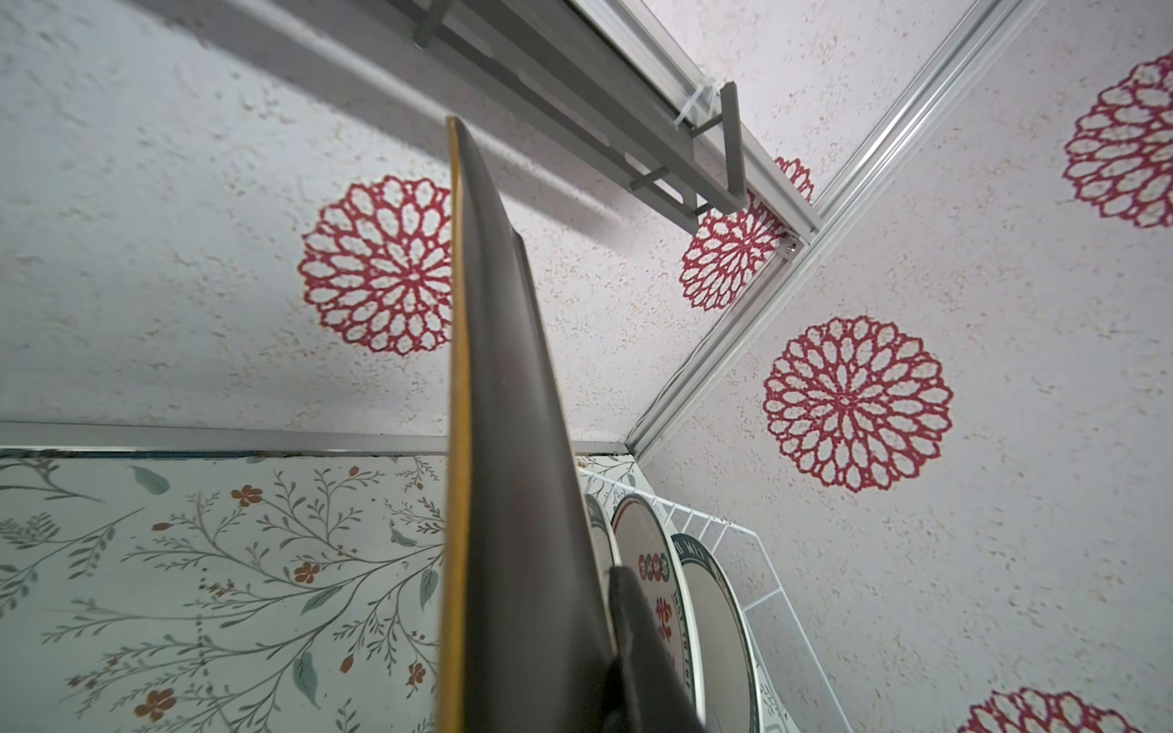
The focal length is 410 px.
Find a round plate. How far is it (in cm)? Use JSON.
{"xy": [649, 561], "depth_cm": 33.8}
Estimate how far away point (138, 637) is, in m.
0.24
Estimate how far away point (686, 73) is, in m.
0.33
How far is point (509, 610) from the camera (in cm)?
6.0
